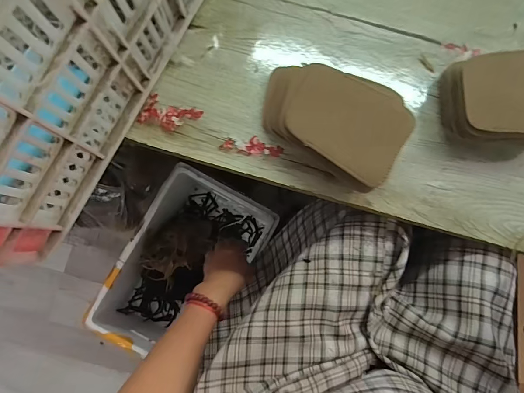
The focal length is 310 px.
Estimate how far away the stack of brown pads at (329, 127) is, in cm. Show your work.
Edge pixels: (270, 75), (400, 152)
Physical size ≈ 15.6 cm
Apparent size = √((400 − 270)² + (152 − 75)²) = 151 px
Depth = focal length × physical size / apparent size = 310 × 15.6 / 151 = 32.0 cm
